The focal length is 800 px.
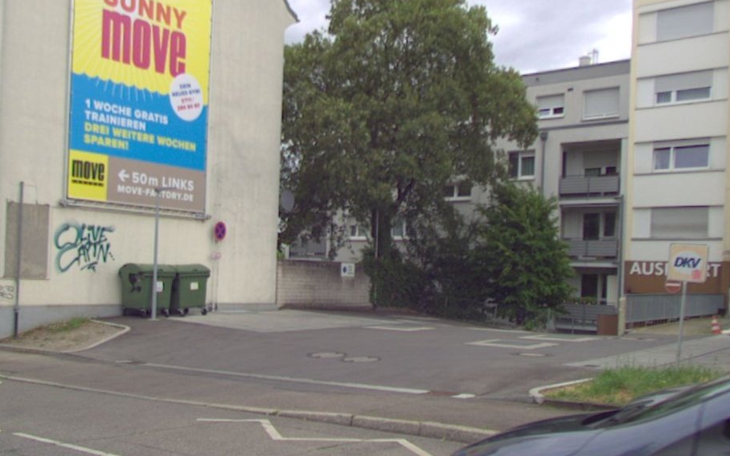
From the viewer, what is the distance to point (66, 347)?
17.8 meters

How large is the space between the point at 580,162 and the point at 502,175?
26.9 ft

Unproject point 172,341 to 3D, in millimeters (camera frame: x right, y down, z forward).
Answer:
(-4491, 2562, 18244)

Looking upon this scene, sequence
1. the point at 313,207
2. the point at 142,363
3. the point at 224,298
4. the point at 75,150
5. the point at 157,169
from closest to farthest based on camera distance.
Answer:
1. the point at 142,363
2. the point at 75,150
3. the point at 157,169
4. the point at 224,298
5. the point at 313,207

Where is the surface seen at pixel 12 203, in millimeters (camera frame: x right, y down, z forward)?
(-8673, -609, 19046)

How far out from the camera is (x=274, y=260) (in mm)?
26815

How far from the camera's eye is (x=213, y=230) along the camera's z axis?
80.1 feet

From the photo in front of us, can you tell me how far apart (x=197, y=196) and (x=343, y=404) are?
1397 centimetres

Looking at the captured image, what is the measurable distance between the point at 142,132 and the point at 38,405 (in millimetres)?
12327

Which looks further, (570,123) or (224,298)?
(570,123)

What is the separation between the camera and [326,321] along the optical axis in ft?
84.5

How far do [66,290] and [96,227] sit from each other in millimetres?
1908

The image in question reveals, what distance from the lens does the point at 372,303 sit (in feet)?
103

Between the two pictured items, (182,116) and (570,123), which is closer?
(182,116)

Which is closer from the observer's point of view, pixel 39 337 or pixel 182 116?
pixel 39 337

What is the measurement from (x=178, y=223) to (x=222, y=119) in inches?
144

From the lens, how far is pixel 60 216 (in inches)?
793

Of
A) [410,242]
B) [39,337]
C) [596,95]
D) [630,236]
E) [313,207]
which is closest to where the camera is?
[39,337]

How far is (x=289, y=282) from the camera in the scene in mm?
27346

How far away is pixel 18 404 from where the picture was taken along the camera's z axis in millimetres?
11087

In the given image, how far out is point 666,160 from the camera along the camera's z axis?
35008 mm

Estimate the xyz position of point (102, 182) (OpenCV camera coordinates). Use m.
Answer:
(-7.07, -1.19, 21.06)

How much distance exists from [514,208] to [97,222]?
17.0 metres
